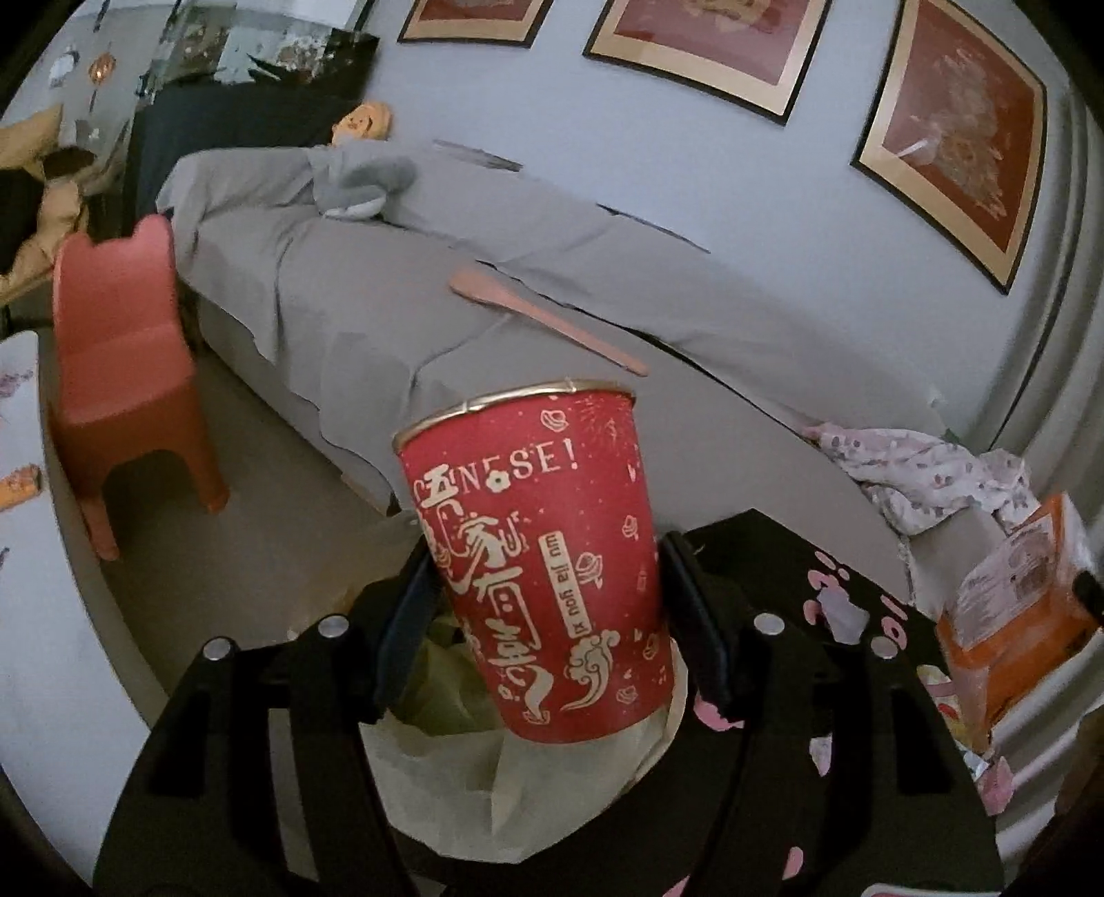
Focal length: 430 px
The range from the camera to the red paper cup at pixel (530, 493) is 8.8 cm.
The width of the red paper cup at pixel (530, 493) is 5.1 cm.
